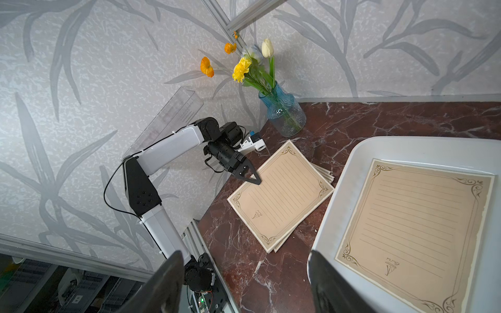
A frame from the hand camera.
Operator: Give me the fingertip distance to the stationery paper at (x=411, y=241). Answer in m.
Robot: around 0.41 m
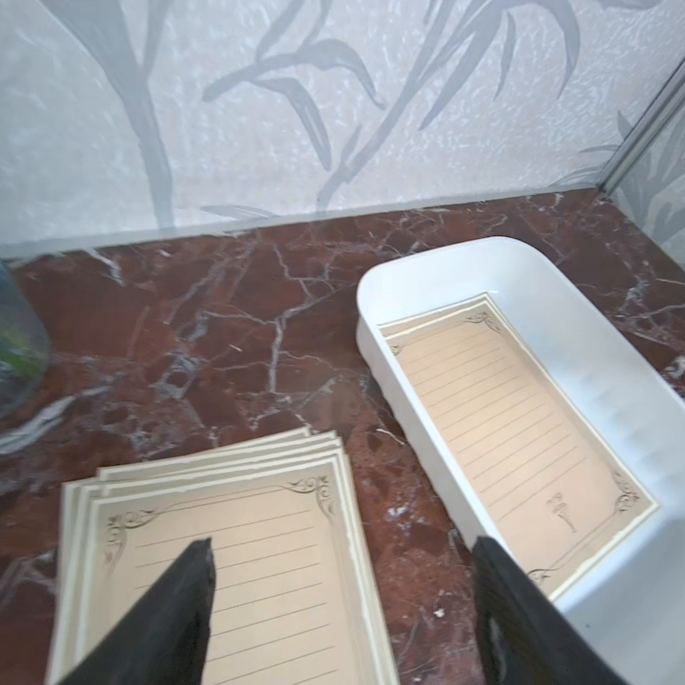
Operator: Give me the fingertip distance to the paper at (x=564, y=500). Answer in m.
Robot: around 0.34 m
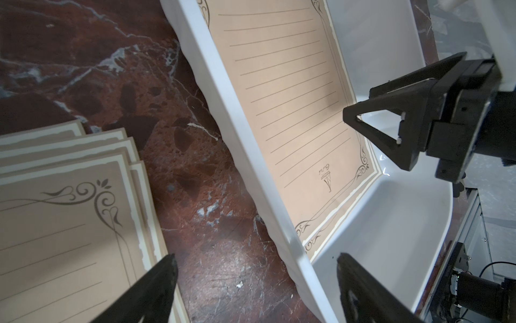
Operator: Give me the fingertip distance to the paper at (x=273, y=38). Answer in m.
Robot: around 0.19 m
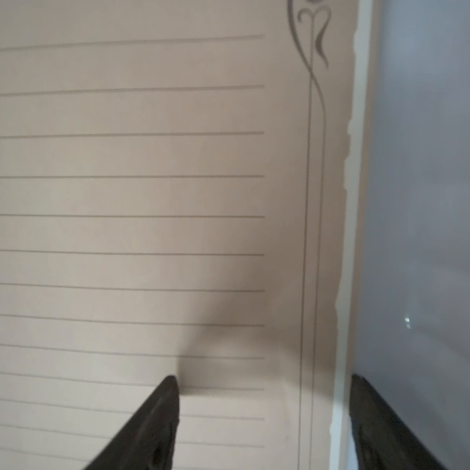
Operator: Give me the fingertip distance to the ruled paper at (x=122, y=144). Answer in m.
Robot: around 0.09 m
